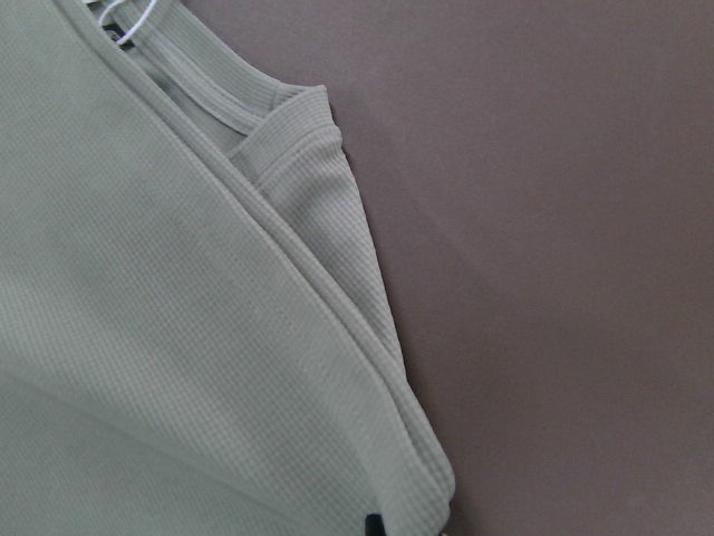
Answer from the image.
[request] How much farther off is the spot at pixel 150,51 than the spot at pixel 482,463 in cm?
[reply] 2.9
[request] Depth of the spot at pixel 367,245 from the viewer in cm?
[reply] 19.4
[request] Looking at this photo, what's the depth of the spot at pixel 370,314 in cm?
[reply] 18.6
[request] Tell me how far it is between the spot at pixel 482,463 and the spot at pixel 47,430. In cm, please.
[reply] 16.4
